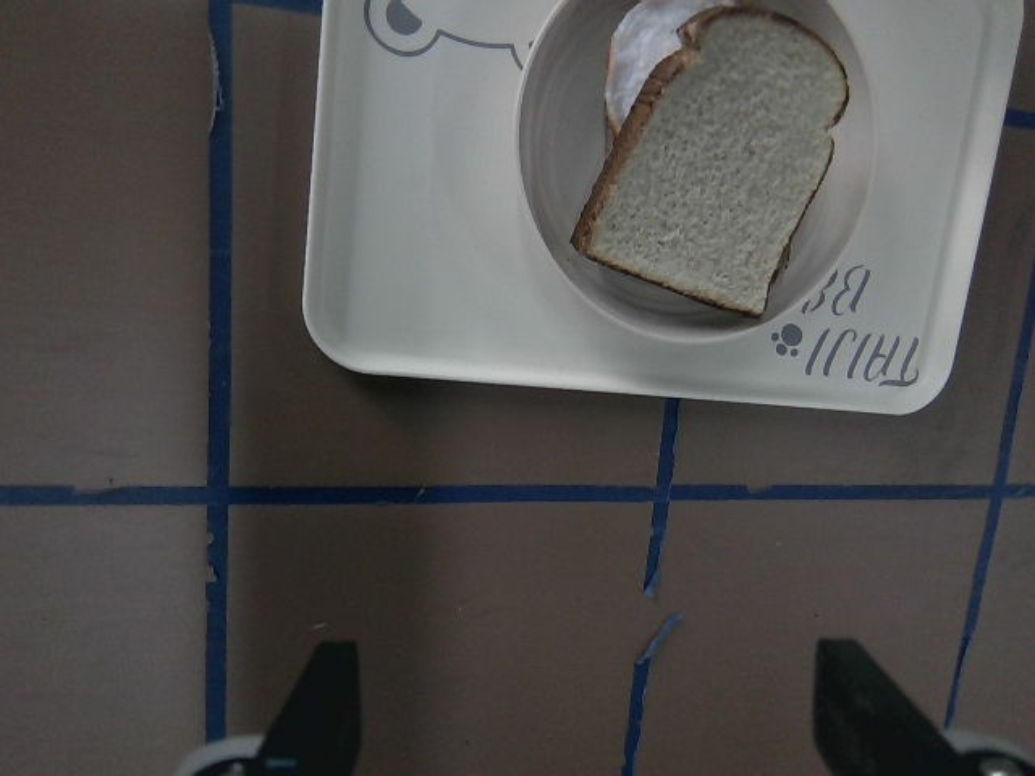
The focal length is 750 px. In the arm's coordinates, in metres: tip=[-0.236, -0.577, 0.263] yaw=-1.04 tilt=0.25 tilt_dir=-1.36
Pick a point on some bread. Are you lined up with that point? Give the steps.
Bread: pixel (717, 162)
Where the gripper would land: (429, 410)
Gap right in the image ≈ 0.113 m
Gap up in the image ≈ 0.123 m
Image right, in the arm's axes = (cos(yaw), sin(yaw)) = (cos(-1.04), sin(-1.04)) = (0.506, -0.862)
Image up, in the arm's axes = (-sin(yaw), cos(yaw)) = (0.862, 0.506)
Move = gap right * image right + gap up * image up = 0.113 * (0.506, -0.862) + 0.123 * (0.862, 0.506) = (0.163, -0.035) m
Target = tip + move = (-0.236, -0.577) + (0.163, -0.035) = (-0.073, -0.612) m
Distance to move = sqrt(0.163^2 + (-0.035)^2) = 0.167 m
Lined up (within 0.02 m)? 0.167 >= 0.02, so no
